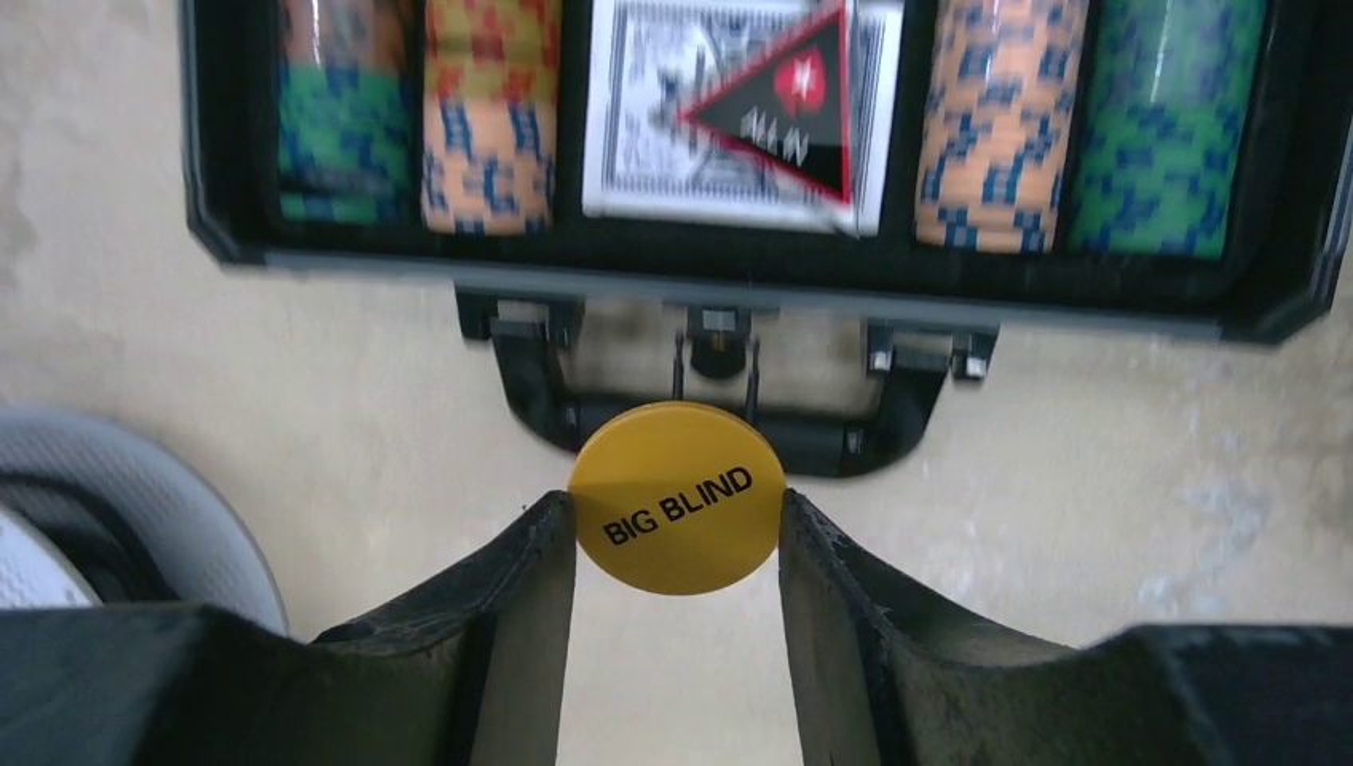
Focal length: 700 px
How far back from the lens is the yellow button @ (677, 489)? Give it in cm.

13.9

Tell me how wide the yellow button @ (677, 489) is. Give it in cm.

4.3

